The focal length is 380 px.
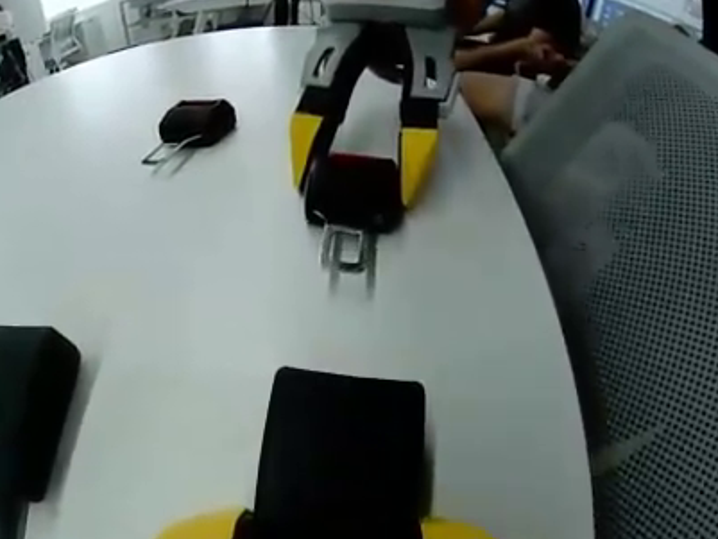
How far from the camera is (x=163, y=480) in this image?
0.345ft

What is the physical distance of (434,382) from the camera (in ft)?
0.478

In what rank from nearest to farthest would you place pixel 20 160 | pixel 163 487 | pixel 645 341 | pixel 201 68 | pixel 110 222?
pixel 163 487 < pixel 645 341 < pixel 110 222 < pixel 20 160 < pixel 201 68

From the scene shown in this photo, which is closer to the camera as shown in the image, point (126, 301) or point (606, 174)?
point (126, 301)

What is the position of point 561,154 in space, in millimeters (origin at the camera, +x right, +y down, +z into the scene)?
(148, -89, 243)

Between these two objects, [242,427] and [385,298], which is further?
[385,298]

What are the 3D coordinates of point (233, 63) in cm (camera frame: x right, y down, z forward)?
(-13.9, -25.2, 38.7)

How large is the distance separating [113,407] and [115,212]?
0.418ft

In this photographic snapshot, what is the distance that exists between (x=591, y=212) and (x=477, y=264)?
9.6 centimetres

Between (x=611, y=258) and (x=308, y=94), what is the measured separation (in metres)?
0.206

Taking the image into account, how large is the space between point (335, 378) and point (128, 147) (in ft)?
0.825

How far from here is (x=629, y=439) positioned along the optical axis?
0.133 meters

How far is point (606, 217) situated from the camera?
19.7 cm

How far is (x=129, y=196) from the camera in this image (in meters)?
0.204

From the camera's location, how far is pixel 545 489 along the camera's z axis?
0.119 metres

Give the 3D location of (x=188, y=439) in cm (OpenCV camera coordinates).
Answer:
(-6.1, 6.0, 11.7)

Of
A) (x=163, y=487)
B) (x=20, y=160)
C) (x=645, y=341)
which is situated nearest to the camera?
(x=163, y=487)

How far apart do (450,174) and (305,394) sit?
0.192m

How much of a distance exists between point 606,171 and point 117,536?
1.038ft

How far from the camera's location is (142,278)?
0.533ft

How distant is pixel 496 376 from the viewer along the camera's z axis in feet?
0.495

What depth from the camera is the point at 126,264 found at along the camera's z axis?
168 millimetres

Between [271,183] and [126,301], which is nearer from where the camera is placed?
[126,301]
